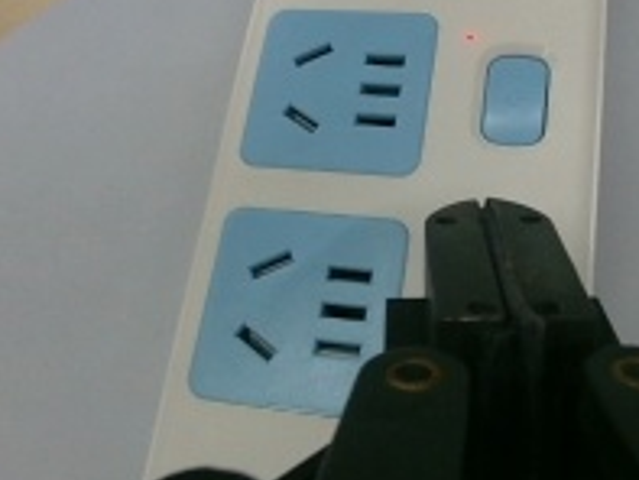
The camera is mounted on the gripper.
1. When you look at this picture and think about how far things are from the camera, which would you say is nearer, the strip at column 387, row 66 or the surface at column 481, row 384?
The surface at column 481, row 384.
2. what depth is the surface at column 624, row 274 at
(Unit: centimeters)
14.3 centimeters.
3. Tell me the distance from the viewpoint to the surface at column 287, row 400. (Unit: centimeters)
11.9 centimeters.
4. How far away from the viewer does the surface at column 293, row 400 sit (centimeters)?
11.9 centimeters.
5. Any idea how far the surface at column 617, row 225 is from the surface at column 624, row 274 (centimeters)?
1.1 centimeters.
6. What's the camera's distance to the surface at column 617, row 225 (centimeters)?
14.6 centimeters.
